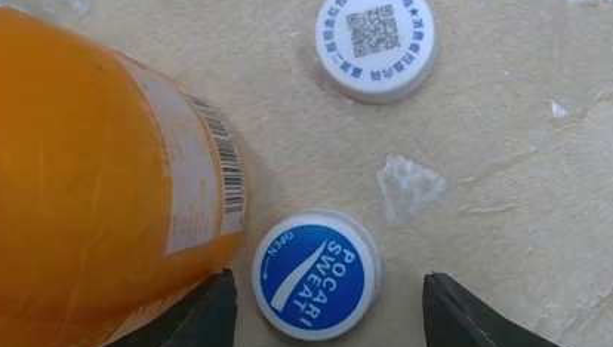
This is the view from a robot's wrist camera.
distance camera the squat orange bottle @ (40, 189)
A) 2 cm B) 9 cm C) 19 cm D) 4 cm
=> B
The blue cap @ (317, 273) is less than 7 cm from camera, true?
A) No B) Yes
=> A
What's the distance to the surface at (245, 89) from the camera position?
A) 17 cm B) 9 cm C) 31 cm D) 58 cm
=> A
What's the camera depth reading for the surface at (474, 154)?
A) 10 cm B) 16 cm C) 25 cm
=> B
